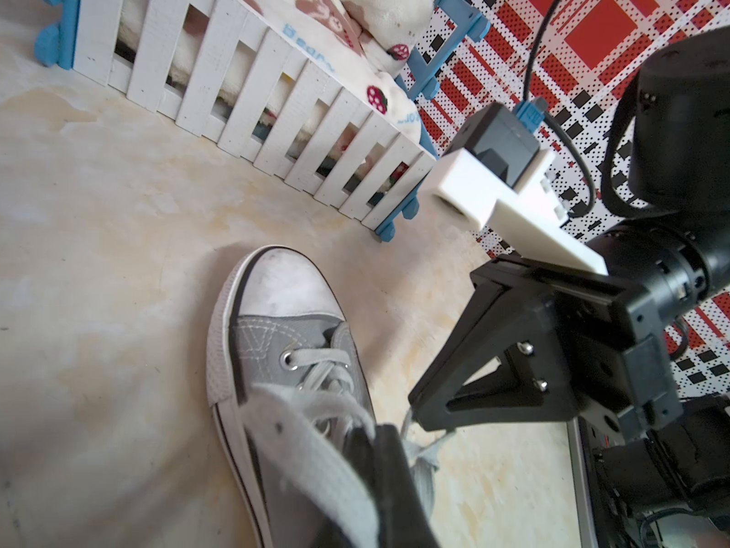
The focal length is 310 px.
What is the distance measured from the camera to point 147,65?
214 mm

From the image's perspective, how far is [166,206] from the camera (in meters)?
0.200

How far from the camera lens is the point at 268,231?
0.806ft

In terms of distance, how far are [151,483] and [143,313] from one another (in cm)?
7.3

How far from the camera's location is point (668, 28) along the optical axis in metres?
0.437

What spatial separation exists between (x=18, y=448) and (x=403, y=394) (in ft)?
0.670

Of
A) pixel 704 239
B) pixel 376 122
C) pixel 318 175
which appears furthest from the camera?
pixel 318 175

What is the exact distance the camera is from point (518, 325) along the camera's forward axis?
5.71 inches

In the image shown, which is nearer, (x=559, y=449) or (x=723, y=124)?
(x=723, y=124)

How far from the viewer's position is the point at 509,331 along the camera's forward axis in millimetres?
146

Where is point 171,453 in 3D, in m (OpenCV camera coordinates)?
(-0.083, 0.072, 0.134)

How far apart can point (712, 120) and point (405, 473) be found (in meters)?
0.184

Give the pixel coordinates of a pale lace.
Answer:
(306, 441)

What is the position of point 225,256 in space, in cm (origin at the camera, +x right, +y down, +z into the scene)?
(-9.3, -1.1, 20.7)

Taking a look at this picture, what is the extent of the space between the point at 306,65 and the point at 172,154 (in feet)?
0.379

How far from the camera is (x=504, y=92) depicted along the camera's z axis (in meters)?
0.554

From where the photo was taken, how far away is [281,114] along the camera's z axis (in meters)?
0.249

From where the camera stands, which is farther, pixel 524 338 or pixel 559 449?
pixel 559 449
